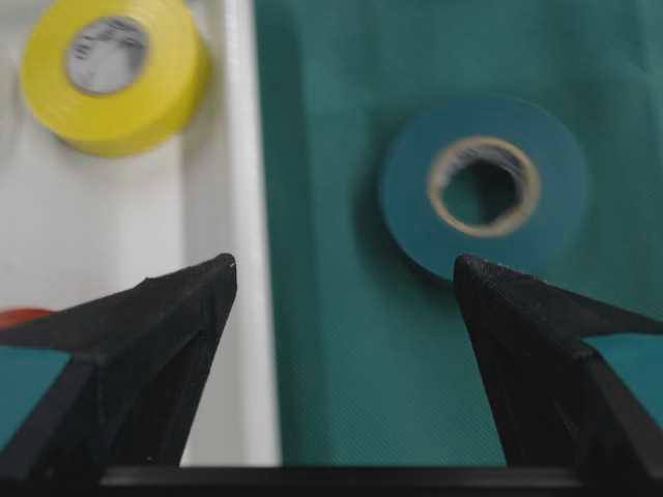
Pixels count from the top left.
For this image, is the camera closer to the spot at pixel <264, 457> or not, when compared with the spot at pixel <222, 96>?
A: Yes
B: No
A
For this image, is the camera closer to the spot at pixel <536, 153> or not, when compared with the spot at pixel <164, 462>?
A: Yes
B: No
B
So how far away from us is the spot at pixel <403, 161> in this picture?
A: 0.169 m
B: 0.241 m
B
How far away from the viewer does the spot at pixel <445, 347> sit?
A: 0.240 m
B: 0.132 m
A
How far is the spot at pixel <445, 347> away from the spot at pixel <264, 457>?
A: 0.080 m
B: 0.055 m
A
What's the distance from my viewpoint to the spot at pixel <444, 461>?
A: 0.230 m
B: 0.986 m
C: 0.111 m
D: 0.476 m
A
